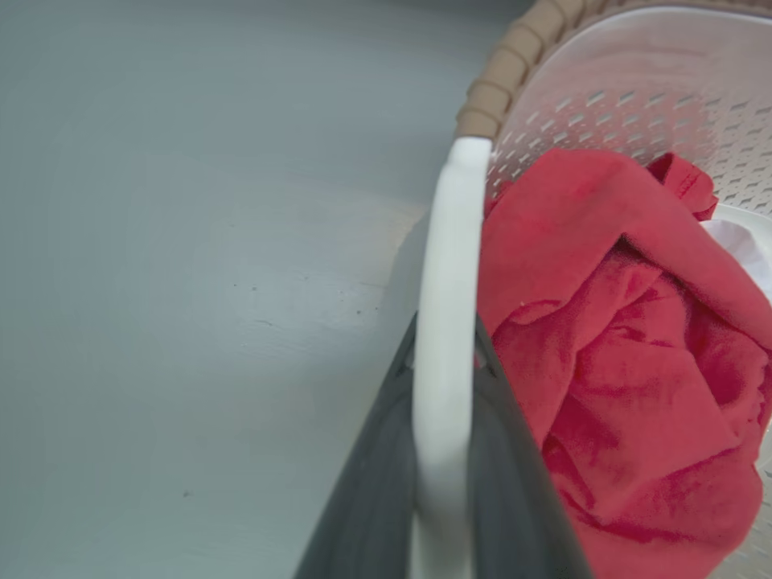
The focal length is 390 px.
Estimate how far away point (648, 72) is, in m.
0.136
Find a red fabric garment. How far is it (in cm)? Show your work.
Location: (627, 314)
Edges: (555, 150), (731, 550)
Size in pixels = √((731 - 555)² + (550 - 150)²) = 437 px
True size ≈ 15.7 cm
Depth = focal length · true size / size in pixels = 390 · 15.7 / 437 = 14.0 cm
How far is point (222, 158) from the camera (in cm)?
21.6
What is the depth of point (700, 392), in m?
0.127
